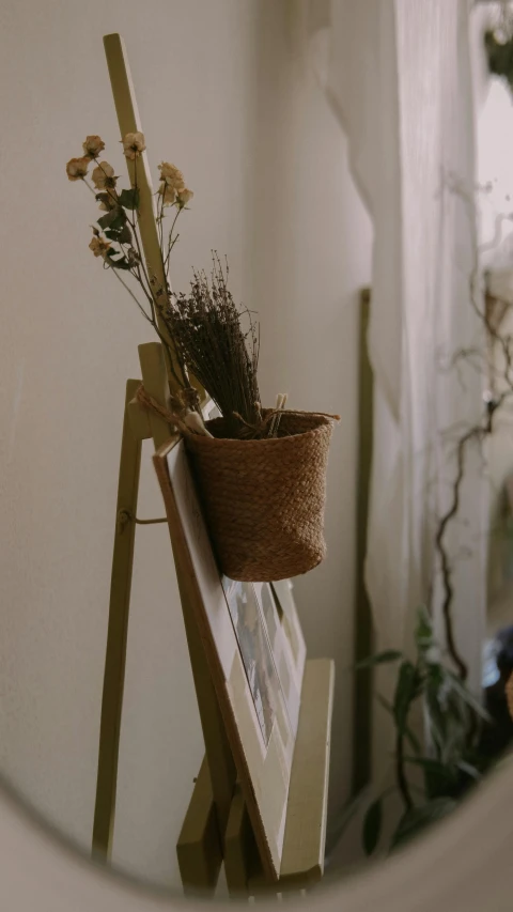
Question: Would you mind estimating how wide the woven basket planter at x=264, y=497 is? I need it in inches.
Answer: 6.7

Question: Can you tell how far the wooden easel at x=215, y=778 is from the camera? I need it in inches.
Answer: 42.9

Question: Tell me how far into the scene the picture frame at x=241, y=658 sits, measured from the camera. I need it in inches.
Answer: 40.2

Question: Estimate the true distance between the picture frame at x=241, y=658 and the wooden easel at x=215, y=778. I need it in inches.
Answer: 6.5

